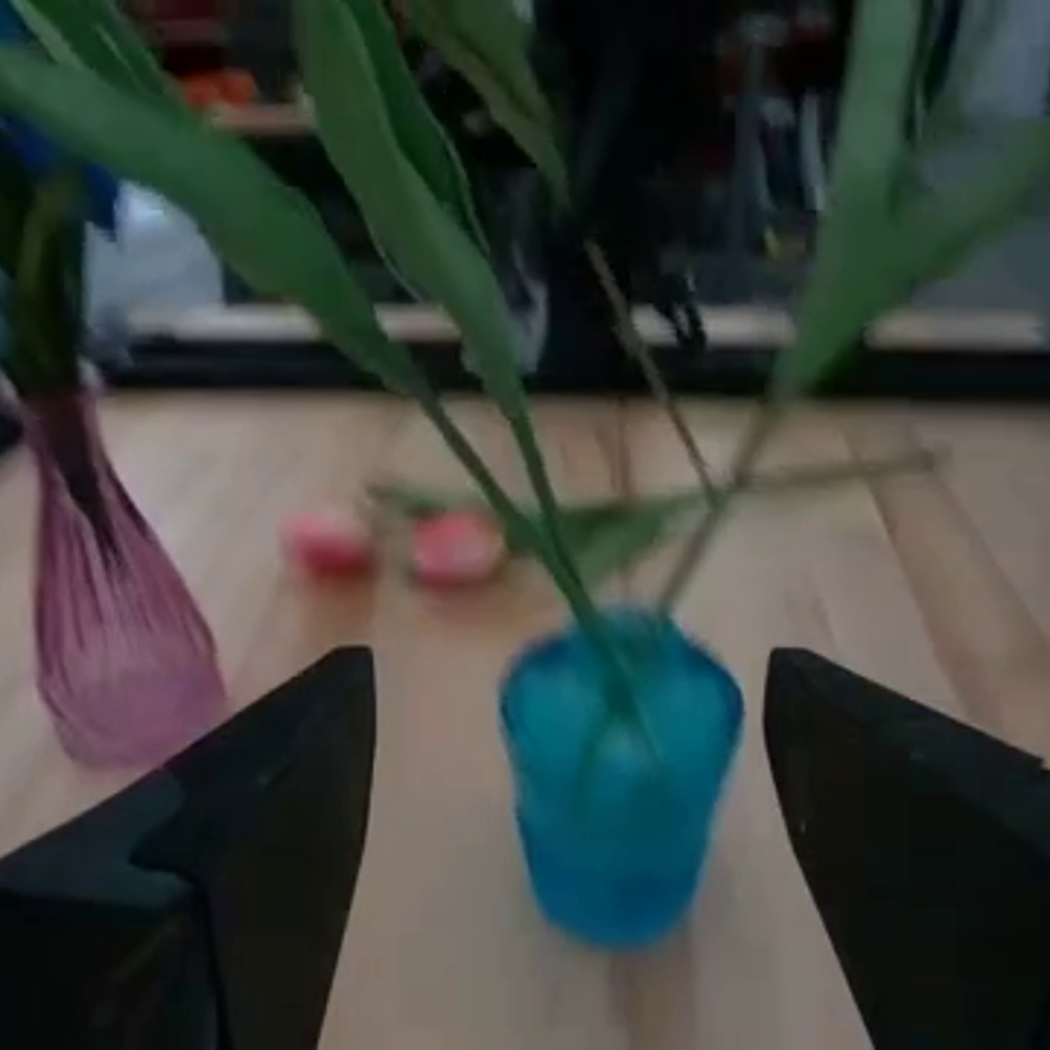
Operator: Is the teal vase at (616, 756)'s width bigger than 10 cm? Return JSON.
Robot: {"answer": false}
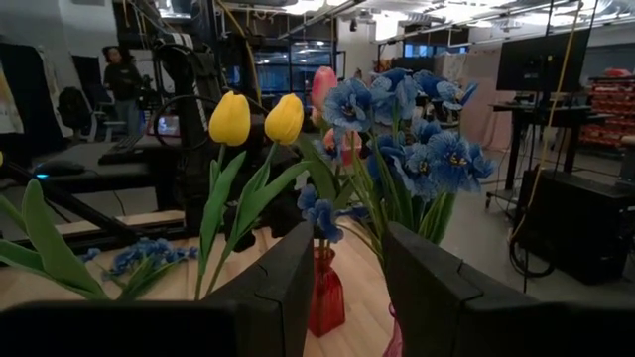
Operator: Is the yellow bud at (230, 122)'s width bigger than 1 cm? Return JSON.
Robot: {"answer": true}
